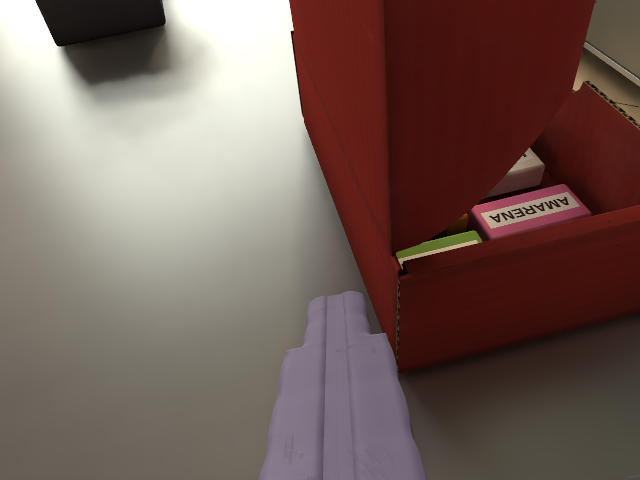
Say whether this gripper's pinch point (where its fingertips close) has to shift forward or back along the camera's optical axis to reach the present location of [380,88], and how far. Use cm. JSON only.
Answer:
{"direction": "back", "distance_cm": 4.7}

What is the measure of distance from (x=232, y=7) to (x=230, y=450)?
470 millimetres

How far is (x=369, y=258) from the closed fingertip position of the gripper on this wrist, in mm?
53

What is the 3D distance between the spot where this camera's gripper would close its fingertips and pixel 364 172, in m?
0.061

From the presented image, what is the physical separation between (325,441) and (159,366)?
17.3 centimetres

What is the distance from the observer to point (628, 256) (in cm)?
22.0

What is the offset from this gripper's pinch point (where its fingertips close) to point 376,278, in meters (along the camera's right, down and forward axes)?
(0.018, -0.014, 0.039)

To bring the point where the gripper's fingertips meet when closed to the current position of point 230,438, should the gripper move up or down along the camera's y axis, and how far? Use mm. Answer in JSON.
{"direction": "down", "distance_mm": 55}

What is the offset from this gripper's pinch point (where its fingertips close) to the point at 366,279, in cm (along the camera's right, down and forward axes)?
(1.6, -1.2, 6.7)

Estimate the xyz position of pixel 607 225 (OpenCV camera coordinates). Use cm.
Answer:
(11.1, -0.6, 20.6)

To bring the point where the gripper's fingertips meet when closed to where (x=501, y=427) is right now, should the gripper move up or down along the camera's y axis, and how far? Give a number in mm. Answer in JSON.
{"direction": "down", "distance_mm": 48}

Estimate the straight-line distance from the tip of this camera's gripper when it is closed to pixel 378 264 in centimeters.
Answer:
3.8

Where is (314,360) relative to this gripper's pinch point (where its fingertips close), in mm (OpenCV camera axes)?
(-10, 1, -58)

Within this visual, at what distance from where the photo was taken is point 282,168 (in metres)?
0.363

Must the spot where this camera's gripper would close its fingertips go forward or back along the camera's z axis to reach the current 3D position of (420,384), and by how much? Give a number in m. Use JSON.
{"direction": "forward", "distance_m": 0.038}

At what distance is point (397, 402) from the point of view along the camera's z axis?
11.9cm

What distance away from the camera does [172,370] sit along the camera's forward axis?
0.261m

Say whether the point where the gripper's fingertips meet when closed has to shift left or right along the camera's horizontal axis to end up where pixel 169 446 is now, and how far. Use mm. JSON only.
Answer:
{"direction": "left", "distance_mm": 74}

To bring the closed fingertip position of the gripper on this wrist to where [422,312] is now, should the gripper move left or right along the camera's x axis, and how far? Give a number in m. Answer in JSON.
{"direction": "right", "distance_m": 0.033}

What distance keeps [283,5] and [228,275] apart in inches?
14.22
